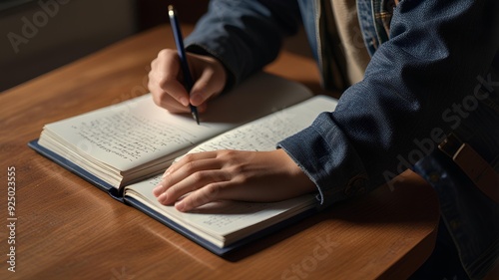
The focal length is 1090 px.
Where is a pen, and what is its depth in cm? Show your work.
Position in the image: (182, 57)
Edges: (170, 5), (198, 124)
Size in pixels = √((198 − 170)² + (124 − 5)²) = 122 px
Actual size ≈ 14.4 cm
Depth = focal length × actual size ÷ size in pixels = 1090 × 14.4 ÷ 122 = 128.7 cm
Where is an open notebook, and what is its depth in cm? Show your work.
Position in the image: (167, 136)
Edges: (32, 147), (334, 106)
Size in pixels = √((334 − 32)² + (147 − 106)²) = 305 px
Actual size ≈ 34.0 cm
Depth = focal length × actual size ÷ size in pixels = 1090 × 34.0 ÷ 305 = 121.5 cm
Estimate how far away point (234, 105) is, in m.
1.323
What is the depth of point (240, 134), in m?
1.226
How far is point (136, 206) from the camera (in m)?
1.125
